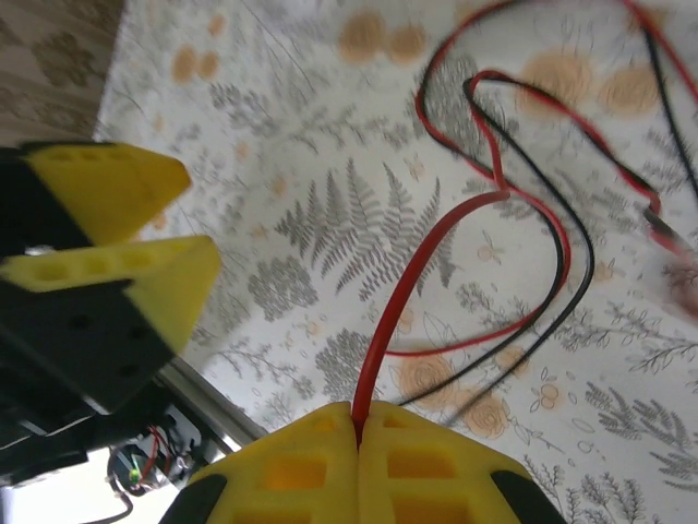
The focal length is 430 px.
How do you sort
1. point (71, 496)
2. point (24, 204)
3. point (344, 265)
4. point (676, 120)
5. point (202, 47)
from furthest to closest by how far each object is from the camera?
point (71, 496)
point (202, 47)
point (344, 265)
point (676, 120)
point (24, 204)

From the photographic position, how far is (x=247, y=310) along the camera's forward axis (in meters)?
0.37

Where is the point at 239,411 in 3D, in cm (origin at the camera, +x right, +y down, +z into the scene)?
(-9.9, 13.1, 37.2)

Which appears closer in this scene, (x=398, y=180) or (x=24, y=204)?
(x=24, y=204)

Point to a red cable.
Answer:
(436, 234)

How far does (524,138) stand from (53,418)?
0.27m

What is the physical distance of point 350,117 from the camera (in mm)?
321

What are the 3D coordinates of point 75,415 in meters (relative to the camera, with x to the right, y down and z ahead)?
(-0.101, 0.056, 0.154)

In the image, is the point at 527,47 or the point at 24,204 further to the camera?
the point at 527,47

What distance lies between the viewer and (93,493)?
49.8cm

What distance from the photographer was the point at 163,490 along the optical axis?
42.2 cm

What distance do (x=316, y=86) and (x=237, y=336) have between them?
0.22m

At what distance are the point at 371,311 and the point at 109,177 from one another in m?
0.18

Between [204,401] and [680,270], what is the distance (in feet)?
1.23

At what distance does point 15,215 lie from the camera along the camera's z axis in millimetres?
182

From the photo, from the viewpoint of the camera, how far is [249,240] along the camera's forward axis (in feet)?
1.22

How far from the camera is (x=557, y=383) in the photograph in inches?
9.37

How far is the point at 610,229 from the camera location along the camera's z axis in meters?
0.23
